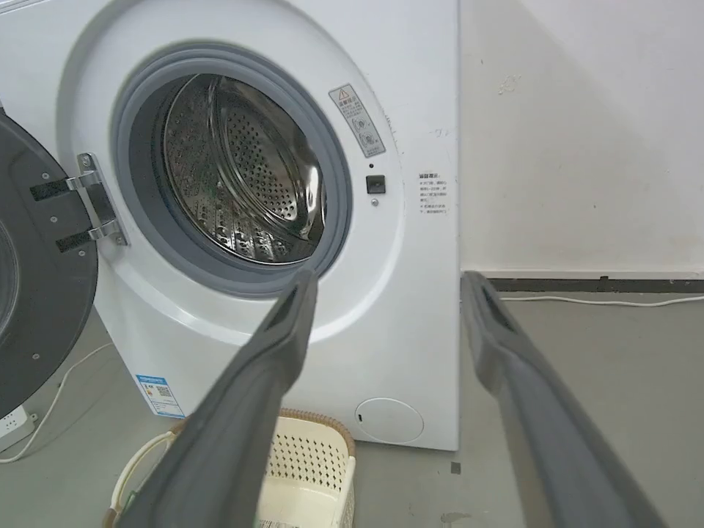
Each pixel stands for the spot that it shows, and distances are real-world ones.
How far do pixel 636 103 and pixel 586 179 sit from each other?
18.2cm

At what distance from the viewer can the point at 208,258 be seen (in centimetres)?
58.8

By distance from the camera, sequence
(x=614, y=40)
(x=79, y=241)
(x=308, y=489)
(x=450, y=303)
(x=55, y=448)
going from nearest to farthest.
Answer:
(x=450, y=303) < (x=79, y=241) < (x=308, y=489) < (x=614, y=40) < (x=55, y=448)

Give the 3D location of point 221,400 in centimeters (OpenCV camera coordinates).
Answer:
(-2.5, 2.6, 7.0)

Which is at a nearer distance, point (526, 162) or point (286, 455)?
point (286, 455)

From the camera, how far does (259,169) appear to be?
2.788ft

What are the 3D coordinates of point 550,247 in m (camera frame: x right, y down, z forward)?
(0.514, -0.043, 0.898)

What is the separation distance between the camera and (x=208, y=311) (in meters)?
0.592

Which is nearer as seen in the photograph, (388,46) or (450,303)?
(388,46)

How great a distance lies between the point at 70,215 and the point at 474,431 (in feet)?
2.365

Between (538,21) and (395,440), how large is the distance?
0.856m

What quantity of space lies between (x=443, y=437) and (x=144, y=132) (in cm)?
63.4

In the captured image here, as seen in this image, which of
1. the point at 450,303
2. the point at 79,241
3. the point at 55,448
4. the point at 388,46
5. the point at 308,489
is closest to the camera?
the point at 388,46

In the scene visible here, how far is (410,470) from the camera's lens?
601mm

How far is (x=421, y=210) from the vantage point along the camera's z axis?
401mm

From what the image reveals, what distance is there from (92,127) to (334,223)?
35.0 centimetres

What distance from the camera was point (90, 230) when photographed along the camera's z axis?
0.526 meters

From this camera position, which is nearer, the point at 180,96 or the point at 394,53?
the point at 394,53

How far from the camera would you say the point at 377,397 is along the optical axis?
0.564m

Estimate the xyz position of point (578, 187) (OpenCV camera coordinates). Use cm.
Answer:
(53.8, -18.3, 81.4)

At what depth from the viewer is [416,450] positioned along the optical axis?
2.053 feet

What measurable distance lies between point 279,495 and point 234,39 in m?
0.649

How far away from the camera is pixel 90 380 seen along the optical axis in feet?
3.094
